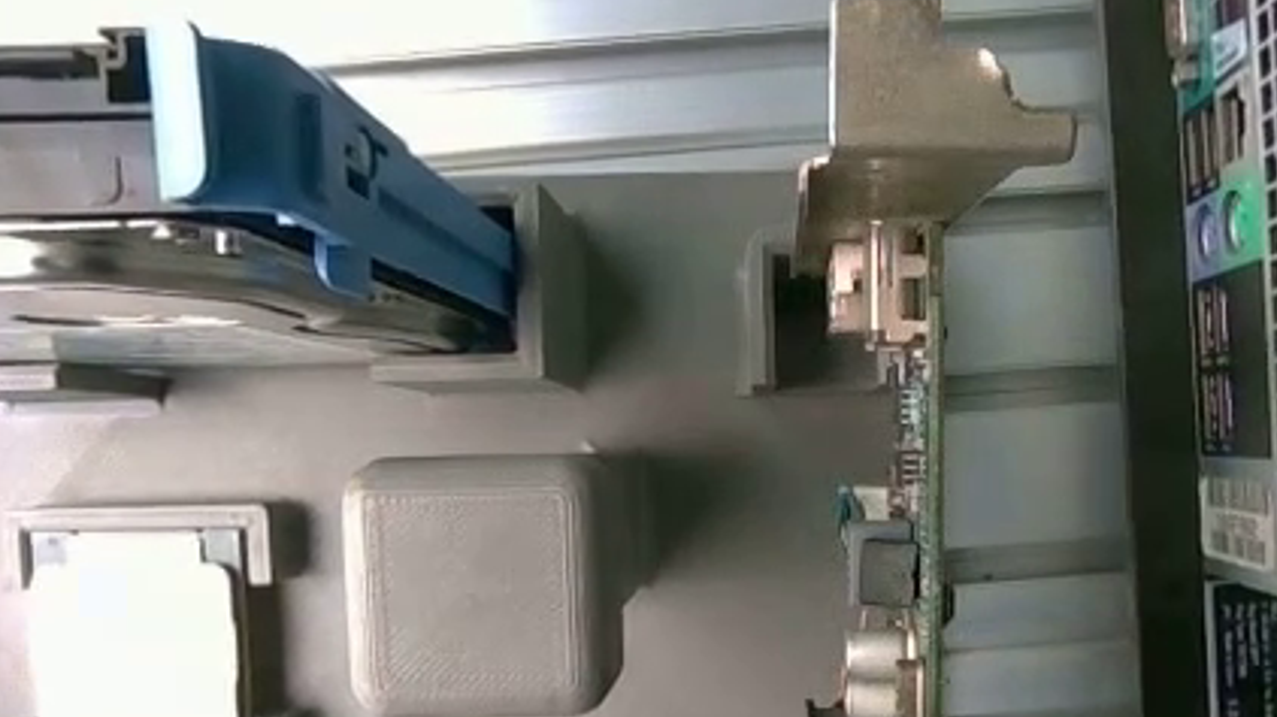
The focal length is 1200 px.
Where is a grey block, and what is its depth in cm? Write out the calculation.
Location: (491, 573)
Opposite edges: (349, 590), (630, 584)
Span in the image = sqrt((630 - 349)^2 + (590 - 584)^2) = 281 px
Real span ≈ 3.1 cm
Depth = focal length * real span / span in the image = 1200 * 3.1 / 281 = 13.2 cm
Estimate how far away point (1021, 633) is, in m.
0.278
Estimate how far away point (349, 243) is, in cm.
14.0
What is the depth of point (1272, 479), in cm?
22.2
